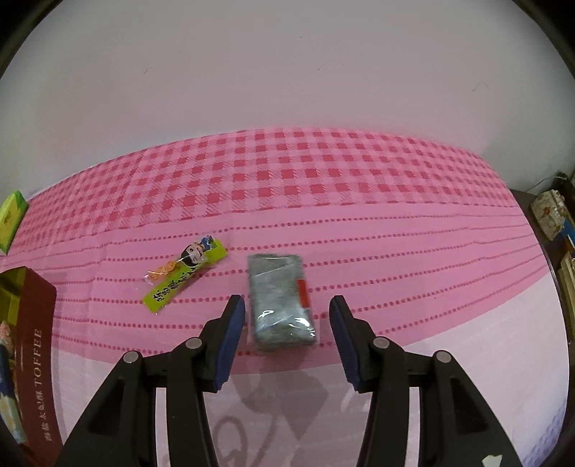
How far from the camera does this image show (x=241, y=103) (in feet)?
0.799

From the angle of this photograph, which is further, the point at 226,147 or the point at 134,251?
the point at 226,147

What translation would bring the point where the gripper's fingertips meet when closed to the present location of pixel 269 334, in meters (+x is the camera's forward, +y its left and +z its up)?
(-0.019, 0.010, -0.012)

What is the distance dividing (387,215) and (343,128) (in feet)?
0.541

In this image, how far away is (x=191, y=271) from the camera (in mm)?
148

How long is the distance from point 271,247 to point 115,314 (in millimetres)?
148

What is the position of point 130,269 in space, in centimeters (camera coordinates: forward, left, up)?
(16.1, 13.8, -2.3)

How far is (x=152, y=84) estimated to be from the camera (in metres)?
0.193

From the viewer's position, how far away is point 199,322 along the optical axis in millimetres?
141

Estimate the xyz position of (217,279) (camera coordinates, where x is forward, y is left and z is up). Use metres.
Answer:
(0.160, 0.051, -0.027)

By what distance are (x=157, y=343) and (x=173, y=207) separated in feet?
0.431

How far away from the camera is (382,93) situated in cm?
23.5

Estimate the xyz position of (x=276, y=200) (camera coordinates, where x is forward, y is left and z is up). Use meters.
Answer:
(0.203, 0.008, 0.041)

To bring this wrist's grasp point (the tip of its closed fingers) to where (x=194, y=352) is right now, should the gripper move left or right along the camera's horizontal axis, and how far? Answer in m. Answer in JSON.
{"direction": "left", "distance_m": 0.035}

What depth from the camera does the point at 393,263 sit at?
16.8cm

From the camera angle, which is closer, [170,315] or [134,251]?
[170,315]

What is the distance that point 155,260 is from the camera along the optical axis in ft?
0.548

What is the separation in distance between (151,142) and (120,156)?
68mm

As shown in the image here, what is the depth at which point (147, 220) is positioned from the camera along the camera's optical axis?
192 millimetres

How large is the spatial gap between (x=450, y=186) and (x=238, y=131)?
300 millimetres

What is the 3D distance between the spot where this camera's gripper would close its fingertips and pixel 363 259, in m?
0.078

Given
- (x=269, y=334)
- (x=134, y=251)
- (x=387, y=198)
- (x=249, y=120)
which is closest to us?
(x=269, y=334)

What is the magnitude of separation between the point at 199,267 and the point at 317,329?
9.4cm

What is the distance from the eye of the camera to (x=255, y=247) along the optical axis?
17.6 centimetres

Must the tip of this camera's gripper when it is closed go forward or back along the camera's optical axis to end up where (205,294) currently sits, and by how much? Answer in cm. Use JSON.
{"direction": "forward", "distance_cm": 2.4}

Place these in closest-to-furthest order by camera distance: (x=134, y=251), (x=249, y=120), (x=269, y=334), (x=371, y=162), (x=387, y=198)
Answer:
(x=269, y=334)
(x=134, y=251)
(x=387, y=198)
(x=371, y=162)
(x=249, y=120)

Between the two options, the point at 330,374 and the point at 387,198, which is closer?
the point at 330,374
